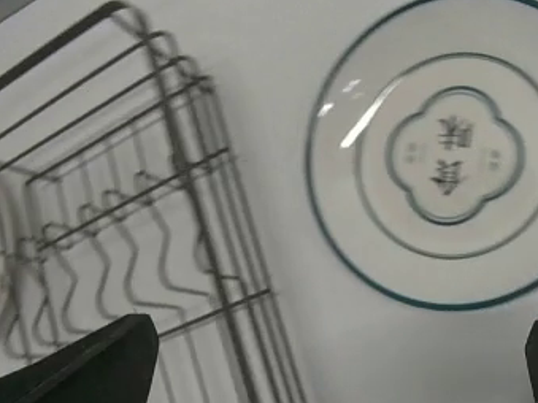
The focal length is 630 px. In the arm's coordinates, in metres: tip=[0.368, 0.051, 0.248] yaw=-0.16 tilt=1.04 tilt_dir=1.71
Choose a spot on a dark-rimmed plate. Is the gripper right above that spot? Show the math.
Dark-rimmed plate: pixel (464, 151)
Spot straight below the gripper: (529, 323)
Offset right in the image: about -0.036 m
Offset up in the image: about 0.109 m
Image right, in the arm's axes = (cos(yaw), sin(yaw)) = (cos(-0.16), sin(-0.16)) = (0.987, -0.159)
Image up, in the arm's axes = (-sin(yaw), cos(yaw)) = (0.159, 0.987)
Move = offset right * image right + offset up * image up = -0.036 * (0.987, -0.159) + 0.109 * (0.159, 0.987) = (-0.018, 0.113) m
New position = tip + move = (0.368, 0.051) + (-0.018, 0.113) = (0.350, 0.164) m
Length of the move = sqrt((-0.018)^2 + 0.113^2) = 0.114 m
Lined up (within 0.02 m)? 0.114 >= 0.02, so no
